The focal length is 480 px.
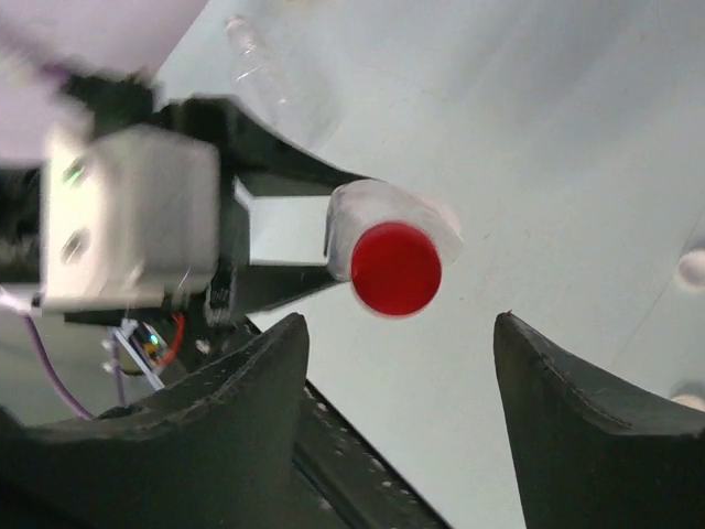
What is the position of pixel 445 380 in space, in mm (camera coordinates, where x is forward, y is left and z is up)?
(423, -85, -105)

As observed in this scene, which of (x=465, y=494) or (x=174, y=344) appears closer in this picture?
(x=465, y=494)

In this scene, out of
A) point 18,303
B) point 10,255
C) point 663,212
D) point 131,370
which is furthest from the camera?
point 131,370

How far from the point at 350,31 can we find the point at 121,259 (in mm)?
508

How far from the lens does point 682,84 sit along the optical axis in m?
0.39

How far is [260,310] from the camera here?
20.4 cm

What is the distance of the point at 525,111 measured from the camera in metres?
0.44

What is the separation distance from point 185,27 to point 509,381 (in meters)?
0.76

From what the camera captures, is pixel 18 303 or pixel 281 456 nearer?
pixel 281 456

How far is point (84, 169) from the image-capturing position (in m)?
0.13

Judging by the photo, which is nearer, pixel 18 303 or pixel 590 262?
pixel 590 262

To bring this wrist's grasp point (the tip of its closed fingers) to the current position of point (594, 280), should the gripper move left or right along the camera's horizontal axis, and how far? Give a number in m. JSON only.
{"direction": "right", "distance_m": 0.191}

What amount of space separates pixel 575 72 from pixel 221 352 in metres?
0.46

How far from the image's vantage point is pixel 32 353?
0.66m

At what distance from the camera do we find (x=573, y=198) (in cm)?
40.6

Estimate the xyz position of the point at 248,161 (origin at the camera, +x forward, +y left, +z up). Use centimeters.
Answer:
(20.6, 4.3, 4.4)

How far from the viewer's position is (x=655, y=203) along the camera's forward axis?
37.5 cm

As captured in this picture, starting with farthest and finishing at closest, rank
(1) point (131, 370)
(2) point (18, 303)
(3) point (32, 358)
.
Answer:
1. (3) point (32, 358)
2. (1) point (131, 370)
3. (2) point (18, 303)

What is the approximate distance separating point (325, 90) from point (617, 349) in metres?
0.41

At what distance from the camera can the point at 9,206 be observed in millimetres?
206

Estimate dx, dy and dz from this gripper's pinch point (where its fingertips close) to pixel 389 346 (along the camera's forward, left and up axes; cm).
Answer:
(30.4, -2.1, -6.0)

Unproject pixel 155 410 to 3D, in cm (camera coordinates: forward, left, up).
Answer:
(8.0, 3.1, -2.4)

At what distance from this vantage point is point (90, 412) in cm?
59.0

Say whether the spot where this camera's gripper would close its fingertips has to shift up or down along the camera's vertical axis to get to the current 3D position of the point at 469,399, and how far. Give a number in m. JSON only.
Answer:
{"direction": "down", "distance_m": 0.101}

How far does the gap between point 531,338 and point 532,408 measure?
0.02 m

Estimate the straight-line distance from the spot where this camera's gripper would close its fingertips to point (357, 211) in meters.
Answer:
0.09

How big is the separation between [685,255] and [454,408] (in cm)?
23.1
